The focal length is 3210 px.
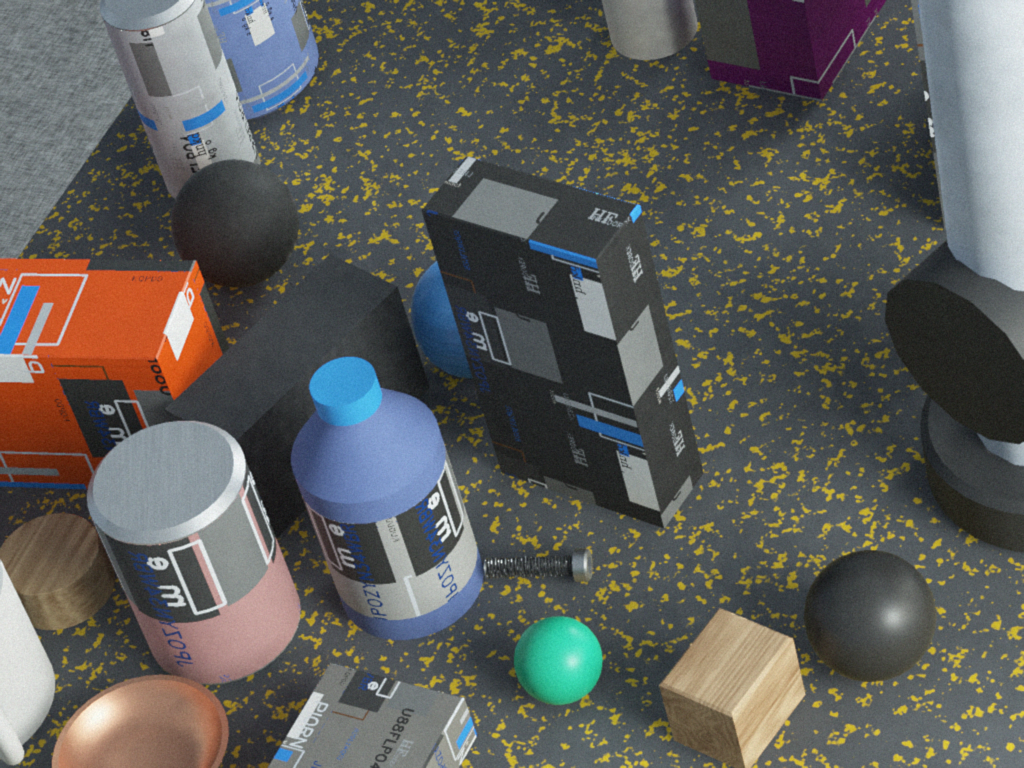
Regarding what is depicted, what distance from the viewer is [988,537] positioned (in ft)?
4.784

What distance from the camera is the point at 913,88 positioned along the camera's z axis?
169.0cm

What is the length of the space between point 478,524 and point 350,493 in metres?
0.125

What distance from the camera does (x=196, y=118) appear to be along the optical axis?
1.689 metres

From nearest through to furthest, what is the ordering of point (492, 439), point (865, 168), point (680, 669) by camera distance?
1. point (680, 669)
2. point (492, 439)
3. point (865, 168)

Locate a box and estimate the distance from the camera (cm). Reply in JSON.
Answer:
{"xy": [566, 338], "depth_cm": 144.2}

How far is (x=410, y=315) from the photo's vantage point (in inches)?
62.65

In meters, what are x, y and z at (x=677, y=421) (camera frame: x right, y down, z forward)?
(0.077, 0.017, 1.493)

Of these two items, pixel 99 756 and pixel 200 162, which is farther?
pixel 200 162

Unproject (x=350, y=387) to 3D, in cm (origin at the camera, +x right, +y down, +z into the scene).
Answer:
(-7.1, 0.2, 141.9)

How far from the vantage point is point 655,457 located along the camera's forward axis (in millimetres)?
1485

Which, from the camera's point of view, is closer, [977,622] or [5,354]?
[977,622]

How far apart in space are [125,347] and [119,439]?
0.062 meters

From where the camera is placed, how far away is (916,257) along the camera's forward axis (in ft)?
5.260

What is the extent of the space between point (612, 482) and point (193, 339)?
0.220m

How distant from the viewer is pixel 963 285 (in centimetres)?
136.6

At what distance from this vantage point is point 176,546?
4.684 ft

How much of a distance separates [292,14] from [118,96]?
1.431 metres

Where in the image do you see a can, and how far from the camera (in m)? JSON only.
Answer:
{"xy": [194, 551], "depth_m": 1.433}
